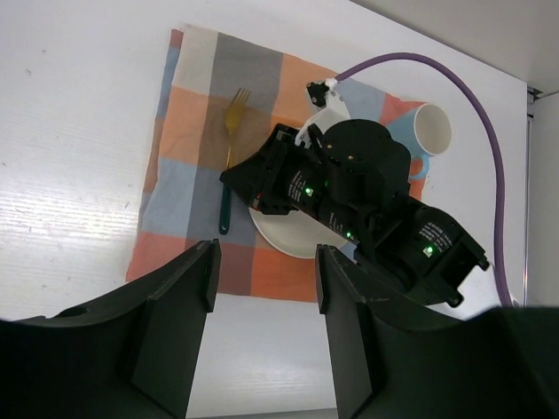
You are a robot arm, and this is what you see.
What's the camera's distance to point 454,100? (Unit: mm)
705 mm
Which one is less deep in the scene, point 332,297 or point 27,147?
point 332,297
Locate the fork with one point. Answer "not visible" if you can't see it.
228,146
